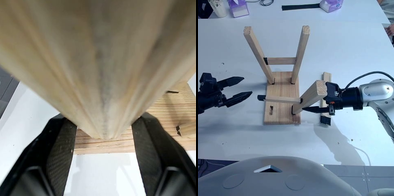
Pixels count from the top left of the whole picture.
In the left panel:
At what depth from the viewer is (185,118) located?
0.618 feet

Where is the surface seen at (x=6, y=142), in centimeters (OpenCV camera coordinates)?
(-13.2, 6.5, 19.0)

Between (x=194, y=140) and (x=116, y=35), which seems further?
(x=194, y=140)

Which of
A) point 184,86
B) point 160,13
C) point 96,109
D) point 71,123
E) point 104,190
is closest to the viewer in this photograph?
point 160,13

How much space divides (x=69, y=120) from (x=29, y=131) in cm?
14.9

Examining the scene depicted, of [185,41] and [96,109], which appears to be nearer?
[185,41]

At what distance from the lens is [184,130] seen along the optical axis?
166 mm

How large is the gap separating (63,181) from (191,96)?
247 mm

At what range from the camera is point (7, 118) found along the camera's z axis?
212mm

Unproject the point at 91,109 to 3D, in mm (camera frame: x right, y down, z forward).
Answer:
(-3, 6, 62)

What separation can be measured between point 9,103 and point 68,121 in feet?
0.653

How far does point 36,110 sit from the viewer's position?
219 mm

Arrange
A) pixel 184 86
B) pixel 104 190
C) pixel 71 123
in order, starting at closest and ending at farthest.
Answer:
pixel 71 123
pixel 104 190
pixel 184 86

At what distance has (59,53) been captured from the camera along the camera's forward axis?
41 mm

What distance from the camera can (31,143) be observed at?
63 mm

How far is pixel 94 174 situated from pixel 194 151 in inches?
6.38

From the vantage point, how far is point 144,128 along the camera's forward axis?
0.068 m

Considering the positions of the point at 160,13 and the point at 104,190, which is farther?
the point at 104,190

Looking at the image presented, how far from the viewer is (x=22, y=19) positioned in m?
0.035

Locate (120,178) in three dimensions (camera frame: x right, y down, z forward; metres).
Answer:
(0.029, 0.109, 0.160)

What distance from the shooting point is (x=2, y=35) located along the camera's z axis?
0.123ft

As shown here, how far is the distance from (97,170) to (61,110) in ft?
0.449

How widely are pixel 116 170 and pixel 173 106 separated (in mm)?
140
